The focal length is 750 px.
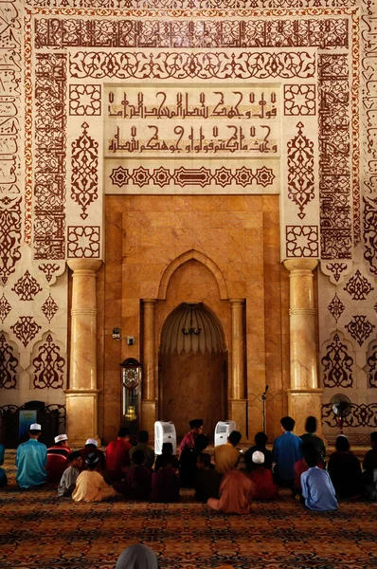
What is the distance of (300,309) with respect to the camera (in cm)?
1149

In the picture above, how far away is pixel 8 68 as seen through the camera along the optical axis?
12023 millimetres

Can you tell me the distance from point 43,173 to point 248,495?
7.24 m

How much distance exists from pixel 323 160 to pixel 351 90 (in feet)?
4.08

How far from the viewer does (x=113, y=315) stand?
11.9 meters

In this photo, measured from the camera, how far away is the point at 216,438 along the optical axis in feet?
30.9

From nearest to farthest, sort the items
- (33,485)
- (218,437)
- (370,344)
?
(33,485) → (218,437) → (370,344)

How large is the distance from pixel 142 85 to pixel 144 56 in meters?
0.47

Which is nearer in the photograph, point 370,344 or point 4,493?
point 4,493

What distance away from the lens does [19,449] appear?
7.49 m

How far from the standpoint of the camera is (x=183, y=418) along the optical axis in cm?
1251

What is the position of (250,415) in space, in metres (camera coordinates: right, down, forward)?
(0.96, 2.04, 11.58)

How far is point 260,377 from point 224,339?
2.95 feet

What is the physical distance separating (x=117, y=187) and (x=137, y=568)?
9757mm

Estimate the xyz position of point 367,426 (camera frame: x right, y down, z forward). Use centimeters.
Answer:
(276, 219, 1155)

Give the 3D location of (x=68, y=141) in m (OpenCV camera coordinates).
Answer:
(-1.90, -2.26, 11.84)

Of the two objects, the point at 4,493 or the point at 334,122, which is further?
the point at 334,122

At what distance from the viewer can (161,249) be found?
11.9 metres

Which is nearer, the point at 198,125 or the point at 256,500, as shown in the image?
the point at 256,500

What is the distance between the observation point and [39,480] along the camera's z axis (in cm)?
757

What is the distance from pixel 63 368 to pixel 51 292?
1204 millimetres

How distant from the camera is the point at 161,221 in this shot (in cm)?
1200

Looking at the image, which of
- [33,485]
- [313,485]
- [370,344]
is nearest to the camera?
[313,485]
